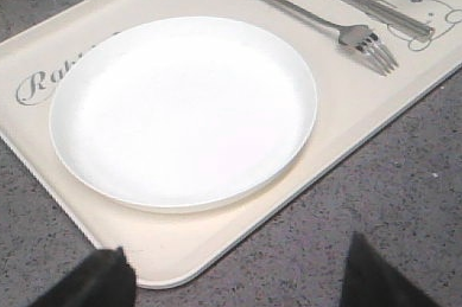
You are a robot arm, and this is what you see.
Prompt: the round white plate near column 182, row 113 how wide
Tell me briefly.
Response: 18.0 centimeters or so.

